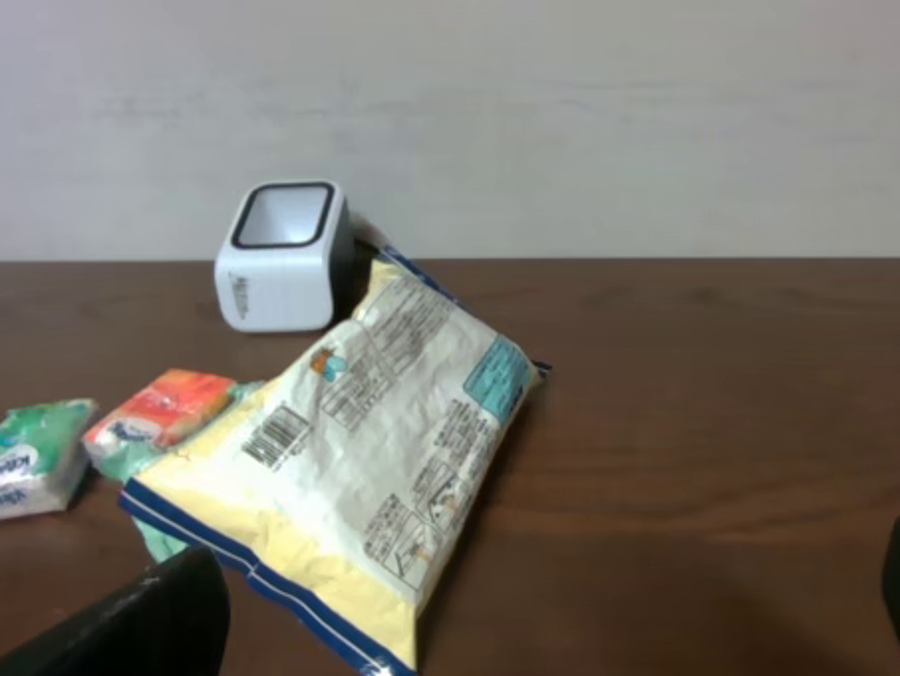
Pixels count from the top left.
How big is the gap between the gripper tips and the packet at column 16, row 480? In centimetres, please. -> The distance from the fingertips to the packet at column 16, row 480 is 35.5 centimetres.
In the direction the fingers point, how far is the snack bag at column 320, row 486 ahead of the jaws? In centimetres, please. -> The approach depth from the fingertips to the snack bag at column 320, row 486 is about 13.9 centimetres.
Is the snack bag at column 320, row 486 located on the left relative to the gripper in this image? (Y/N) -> Y.
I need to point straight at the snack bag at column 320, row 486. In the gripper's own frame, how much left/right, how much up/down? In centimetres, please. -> The alignment correction needed for the snack bag at column 320, row 486 in gripper coordinates is 8.8 centimetres left and 8.3 centimetres down.
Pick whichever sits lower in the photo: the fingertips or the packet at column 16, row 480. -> In the photo, the fingertips appear lower than the packet at column 16, row 480.
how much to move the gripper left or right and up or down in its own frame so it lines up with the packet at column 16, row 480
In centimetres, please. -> The sideways and vertical offset from the gripper's axis to the packet at column 16, row 480 is 26.9 centimetres left and 12.3 centimetres down.
